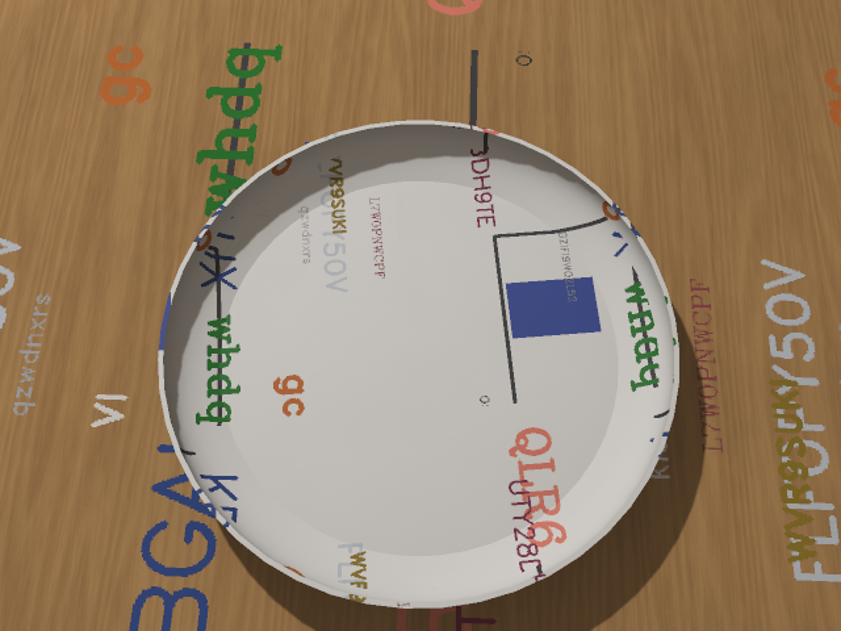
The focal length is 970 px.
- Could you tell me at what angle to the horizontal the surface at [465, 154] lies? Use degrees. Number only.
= 33
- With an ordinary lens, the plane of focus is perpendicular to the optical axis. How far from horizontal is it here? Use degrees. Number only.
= 23
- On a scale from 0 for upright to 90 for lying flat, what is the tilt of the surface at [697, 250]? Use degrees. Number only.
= 90
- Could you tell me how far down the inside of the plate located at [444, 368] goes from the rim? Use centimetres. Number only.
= 1.4
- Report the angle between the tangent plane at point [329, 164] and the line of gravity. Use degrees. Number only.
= 55
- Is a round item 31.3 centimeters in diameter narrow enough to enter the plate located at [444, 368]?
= nope
